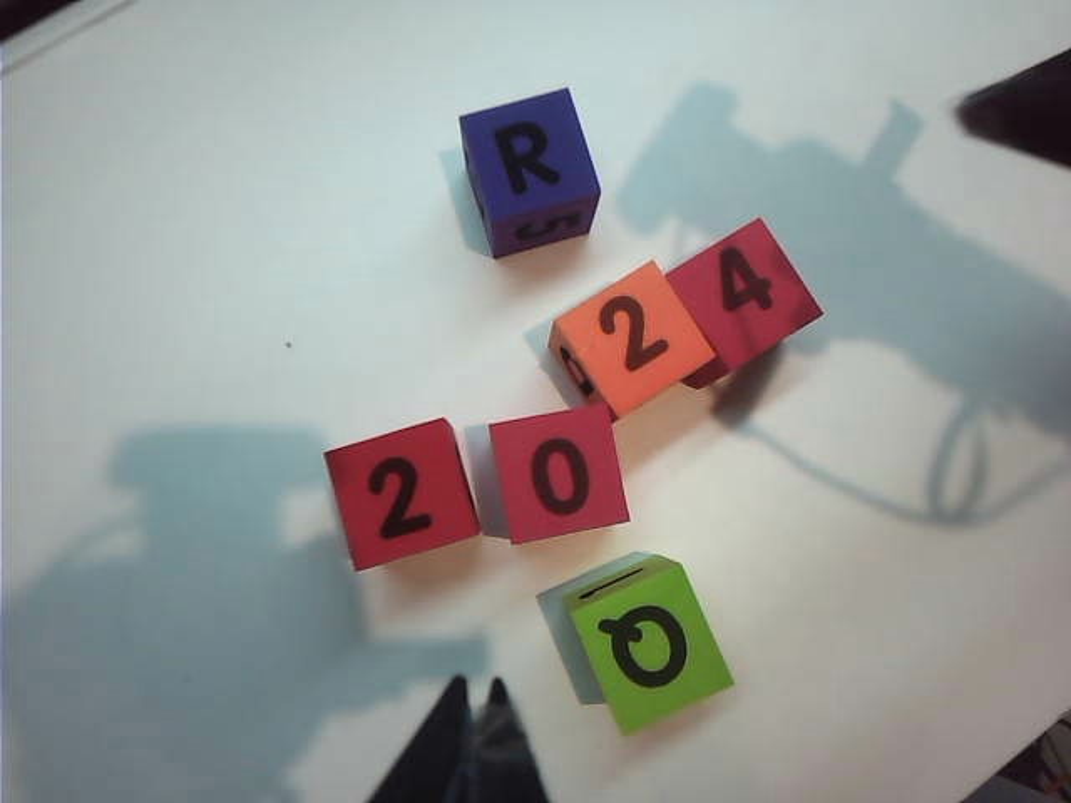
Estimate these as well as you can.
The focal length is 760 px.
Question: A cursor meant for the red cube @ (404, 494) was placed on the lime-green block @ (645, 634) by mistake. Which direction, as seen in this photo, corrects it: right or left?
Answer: left

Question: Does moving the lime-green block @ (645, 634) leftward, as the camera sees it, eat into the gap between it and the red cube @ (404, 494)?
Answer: yes

